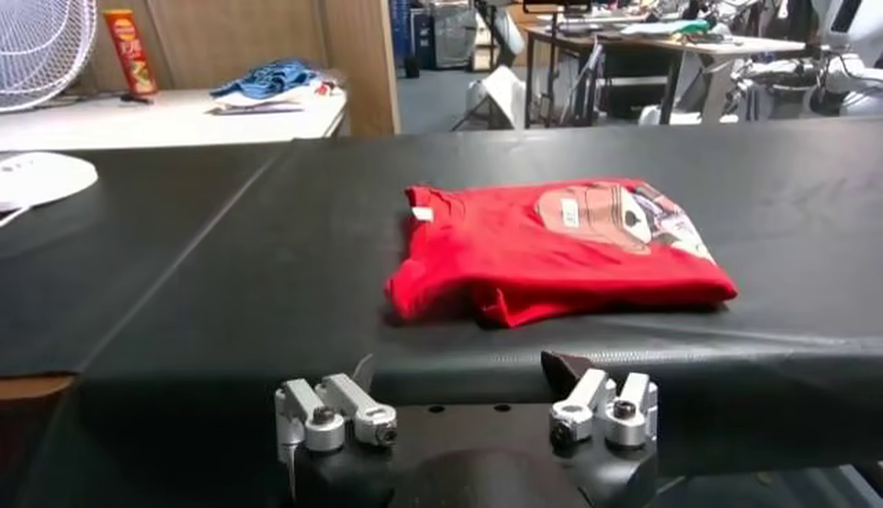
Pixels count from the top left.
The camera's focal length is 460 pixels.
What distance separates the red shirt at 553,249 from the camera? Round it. The camera is 38 centimetres from the red shirt at 553,249.
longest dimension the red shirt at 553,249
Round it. It comes to about 26 centimetres.
